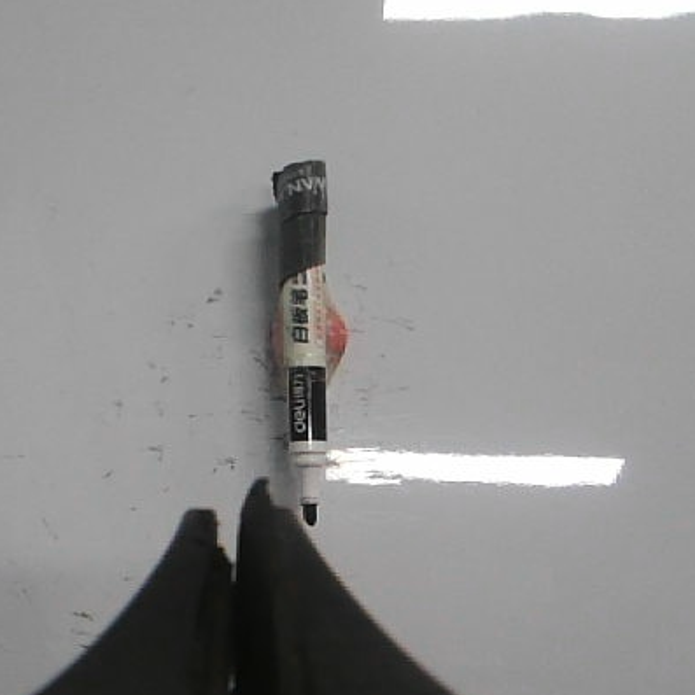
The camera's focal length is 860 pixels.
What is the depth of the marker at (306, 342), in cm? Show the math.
Real size ≈ 1.6 cm
Edges: (283, 343), (326, 342)
Size in pixels = √((326 − 283)² + (343 − 342)²) = 43 px
Depth = focal length × real size / size in pixels = 860 × 1.6 / 43 = 32.0 cm
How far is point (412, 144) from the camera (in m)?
0.358
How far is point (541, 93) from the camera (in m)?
0.360
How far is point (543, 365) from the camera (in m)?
0.343
